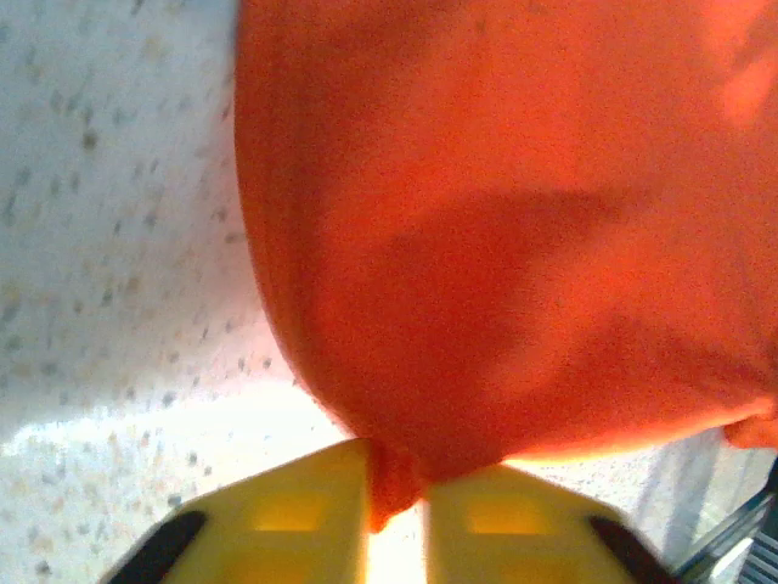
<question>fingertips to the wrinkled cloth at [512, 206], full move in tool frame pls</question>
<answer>3.7cm right / 2.8cm up / 8.2cm forward</answer>
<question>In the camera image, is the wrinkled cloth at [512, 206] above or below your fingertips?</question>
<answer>above</answer>
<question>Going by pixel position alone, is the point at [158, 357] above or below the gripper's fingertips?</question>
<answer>above</answer>
